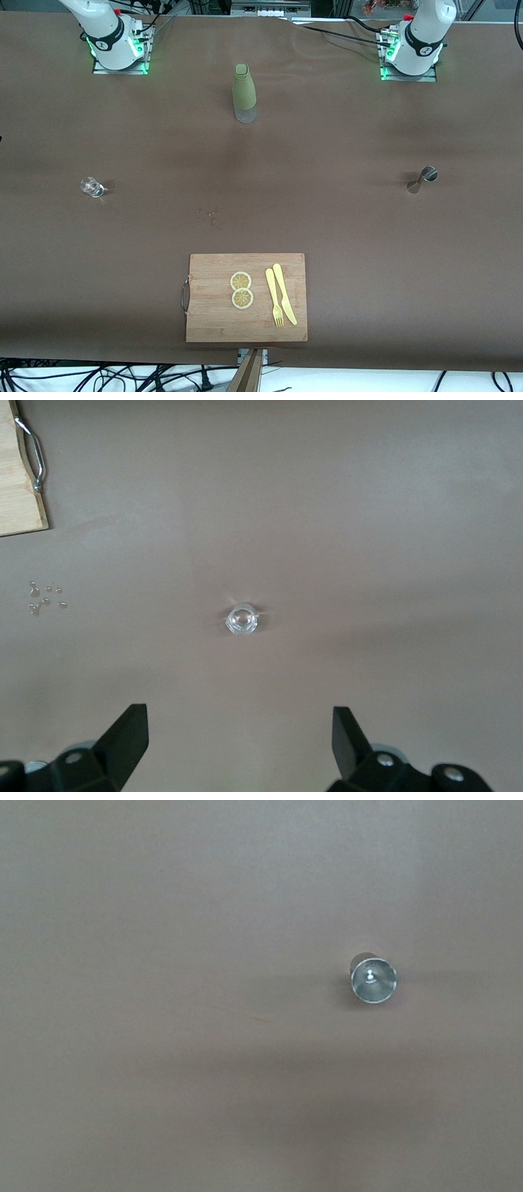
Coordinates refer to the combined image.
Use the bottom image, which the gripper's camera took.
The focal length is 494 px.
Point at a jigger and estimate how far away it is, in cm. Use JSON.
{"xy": [372, 978], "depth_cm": 55.0}
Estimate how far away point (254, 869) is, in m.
0.61
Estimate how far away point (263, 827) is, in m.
0.60
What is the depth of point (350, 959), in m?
0.63
